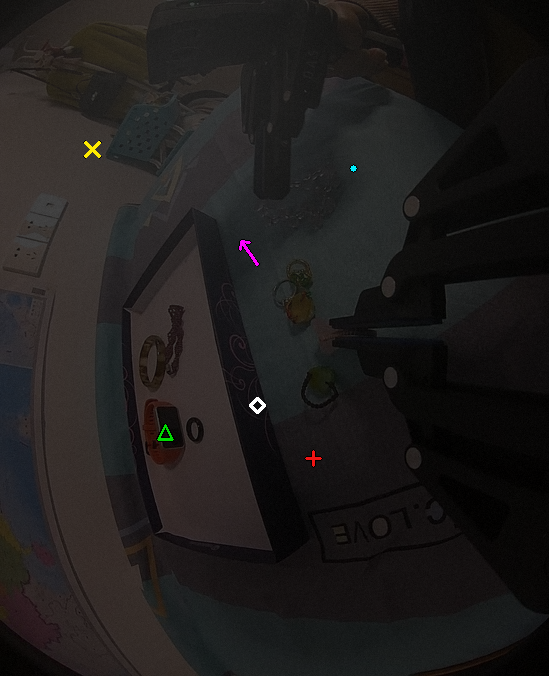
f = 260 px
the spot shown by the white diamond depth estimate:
16.3 cm.
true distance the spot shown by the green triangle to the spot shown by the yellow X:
97.4 cm.
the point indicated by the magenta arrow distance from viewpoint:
22.0 cm.
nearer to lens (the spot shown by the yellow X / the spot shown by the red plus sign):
The spot shown by the red plus sign.
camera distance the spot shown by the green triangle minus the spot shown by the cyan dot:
6.0 cm.
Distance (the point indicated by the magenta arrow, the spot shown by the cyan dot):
11.5 cm.
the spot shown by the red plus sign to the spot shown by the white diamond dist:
4.9 cm.
